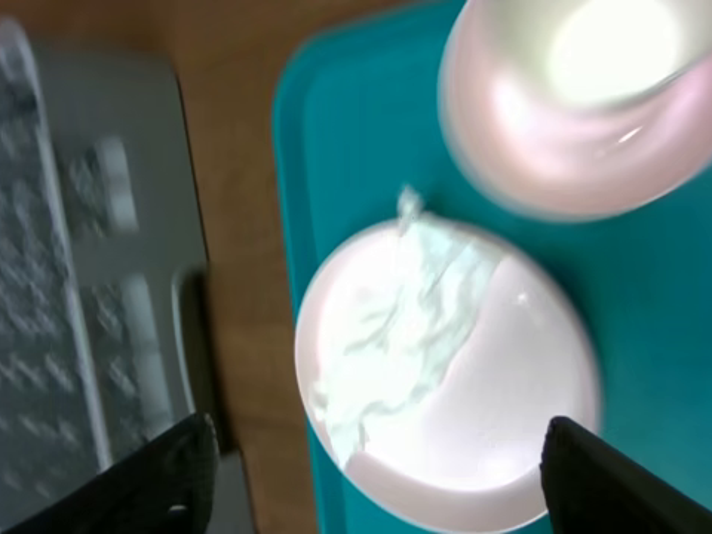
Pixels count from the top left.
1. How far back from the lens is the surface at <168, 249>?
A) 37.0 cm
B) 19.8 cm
A) 37.0 cm
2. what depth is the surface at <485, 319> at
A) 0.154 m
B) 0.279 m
B) 0.279 m
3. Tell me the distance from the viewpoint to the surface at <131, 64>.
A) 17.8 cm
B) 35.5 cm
B) 35.5 cm
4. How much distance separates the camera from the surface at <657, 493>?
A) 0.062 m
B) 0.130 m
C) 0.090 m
A) 0.062 m
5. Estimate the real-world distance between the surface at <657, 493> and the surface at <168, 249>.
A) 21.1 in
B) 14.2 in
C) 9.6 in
B) 14.2 in
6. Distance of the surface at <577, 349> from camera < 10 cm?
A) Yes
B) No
B) No
